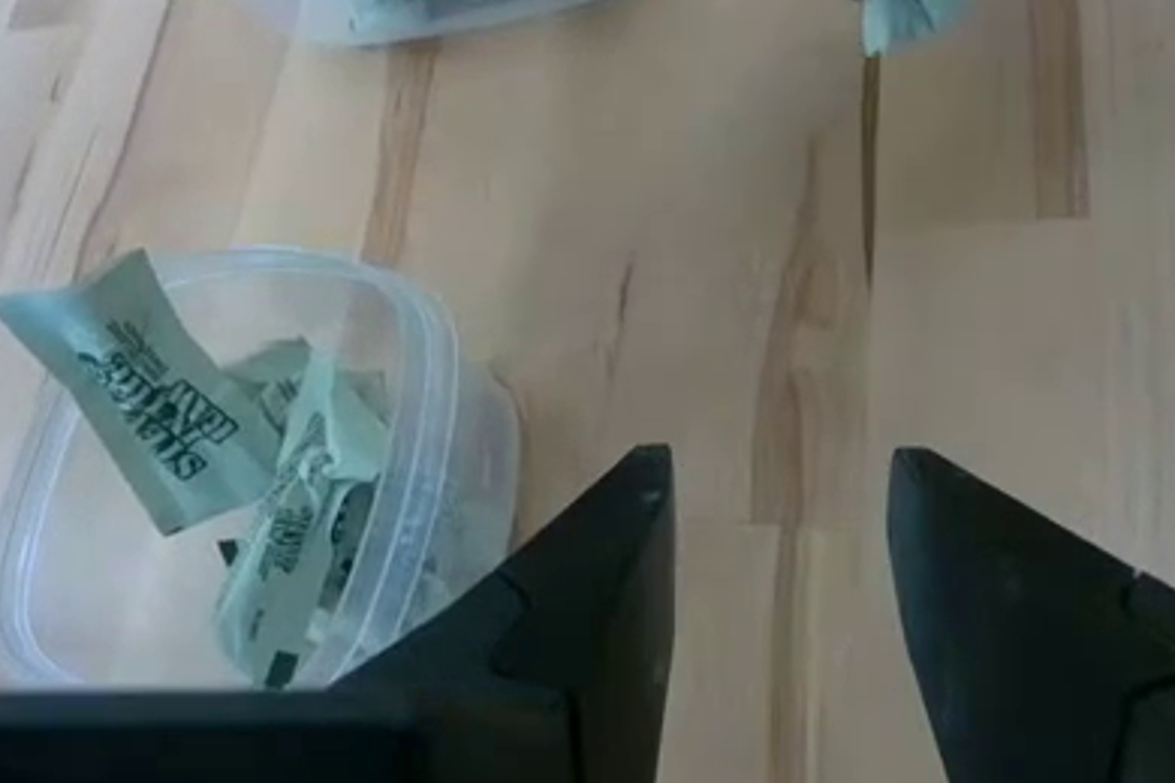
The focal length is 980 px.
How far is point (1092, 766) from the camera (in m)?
0.062
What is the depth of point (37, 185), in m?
0.302
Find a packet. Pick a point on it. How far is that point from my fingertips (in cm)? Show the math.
Where the fingertips would meet: at (786, 489), depth ≈ 11.0 cm
Packet: at (176, 417), depth ≈ 18.2 cm
Ahead = object depth − fingertip depth = 18.2 − 11.0 = 7.2 cm
Right of the fingertips ≈ -10.7 cm
Down from the fingertips ≈ -0.1 cm
Straight-line distance = √(ahead² + right² + down²) = √(7.2² + (-10.7)² + (-0.1)²) = 12.9 cm
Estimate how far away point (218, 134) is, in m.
0.285
